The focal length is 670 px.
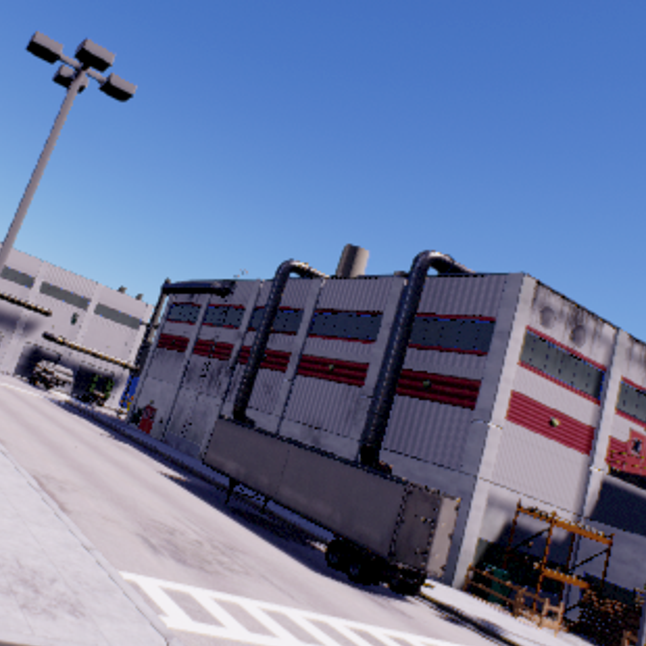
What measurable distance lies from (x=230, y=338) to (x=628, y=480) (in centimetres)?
2863

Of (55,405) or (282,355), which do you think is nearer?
(282,355)

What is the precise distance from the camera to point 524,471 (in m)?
35.4

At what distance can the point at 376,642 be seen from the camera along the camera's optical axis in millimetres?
18243

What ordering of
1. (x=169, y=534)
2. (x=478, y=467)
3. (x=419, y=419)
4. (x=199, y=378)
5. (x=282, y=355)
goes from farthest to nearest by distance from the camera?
(x=199, y=378), (x=282, y=355), (x=419, y=419), (x=478, y=467), (x=169, y=534)

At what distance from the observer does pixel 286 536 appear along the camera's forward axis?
101 ft

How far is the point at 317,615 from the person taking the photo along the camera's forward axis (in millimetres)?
18623

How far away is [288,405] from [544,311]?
58.0ft

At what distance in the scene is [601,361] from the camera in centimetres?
3900

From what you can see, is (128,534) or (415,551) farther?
(415,551)

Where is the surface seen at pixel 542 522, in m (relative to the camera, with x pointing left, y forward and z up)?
(-10.22, 36.32, -9.43)

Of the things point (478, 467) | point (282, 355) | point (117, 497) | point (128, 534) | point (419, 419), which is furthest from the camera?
point (282, 355)

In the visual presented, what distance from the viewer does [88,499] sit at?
72.2 feet

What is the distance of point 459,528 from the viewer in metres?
32.9

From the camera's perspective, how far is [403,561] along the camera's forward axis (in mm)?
25075

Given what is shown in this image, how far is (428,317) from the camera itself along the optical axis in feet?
128

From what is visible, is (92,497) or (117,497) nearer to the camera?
(92,497)

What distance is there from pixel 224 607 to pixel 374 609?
7.83 m

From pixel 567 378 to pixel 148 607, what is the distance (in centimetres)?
2939

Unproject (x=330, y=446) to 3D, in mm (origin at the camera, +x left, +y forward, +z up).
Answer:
(-47, 41453, -7177)

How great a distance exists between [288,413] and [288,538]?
51.0 feet

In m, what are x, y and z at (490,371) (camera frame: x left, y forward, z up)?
(-7.65, 34.39, -2.13)

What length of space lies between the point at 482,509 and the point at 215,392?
25854mm
